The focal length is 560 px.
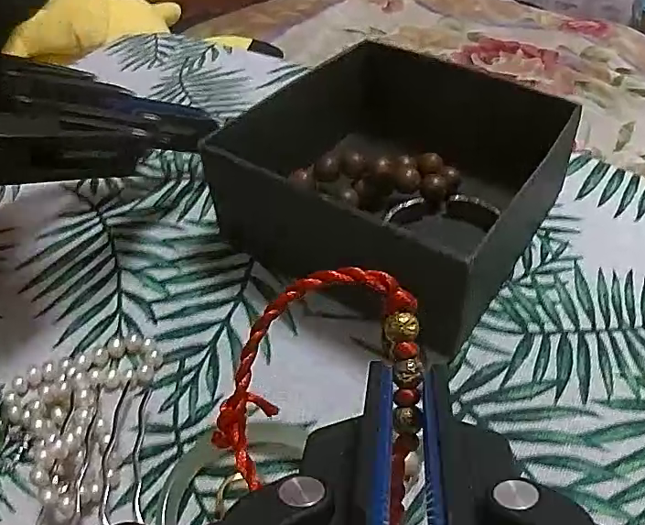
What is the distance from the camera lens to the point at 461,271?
0.593ft

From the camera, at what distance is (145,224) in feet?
0.950

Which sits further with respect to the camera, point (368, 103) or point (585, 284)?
point (368, 103)

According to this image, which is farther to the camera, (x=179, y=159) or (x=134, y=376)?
(x=179, y=159)

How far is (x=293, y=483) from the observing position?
3.19 inches

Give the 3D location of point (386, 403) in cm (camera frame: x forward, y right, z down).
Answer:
(10.5, 1.2, 2.7)

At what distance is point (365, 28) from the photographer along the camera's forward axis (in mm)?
1145

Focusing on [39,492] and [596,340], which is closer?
[39,492]

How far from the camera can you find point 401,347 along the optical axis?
0.409 ft

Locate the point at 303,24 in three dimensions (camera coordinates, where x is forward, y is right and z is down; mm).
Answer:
(1092, -50, -487)

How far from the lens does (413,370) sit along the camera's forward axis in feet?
0.394

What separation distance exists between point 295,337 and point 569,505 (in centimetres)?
16.7

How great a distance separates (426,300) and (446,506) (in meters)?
0.127

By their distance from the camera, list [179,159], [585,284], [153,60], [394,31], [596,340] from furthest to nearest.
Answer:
[394,31]
[153,60]
[179,159]
[585,284]
[596,340]

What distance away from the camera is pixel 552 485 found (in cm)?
17.5

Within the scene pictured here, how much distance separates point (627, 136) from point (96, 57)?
0.823m

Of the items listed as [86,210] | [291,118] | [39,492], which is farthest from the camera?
[86,210]

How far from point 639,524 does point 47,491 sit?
0.203 m

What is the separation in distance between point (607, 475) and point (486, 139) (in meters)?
0.179

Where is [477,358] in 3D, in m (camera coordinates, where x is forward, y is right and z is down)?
(0.217, 0.061, 0.039)

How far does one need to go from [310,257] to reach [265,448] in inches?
3.12

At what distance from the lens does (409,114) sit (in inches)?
11.91

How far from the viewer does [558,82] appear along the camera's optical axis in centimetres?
98.4
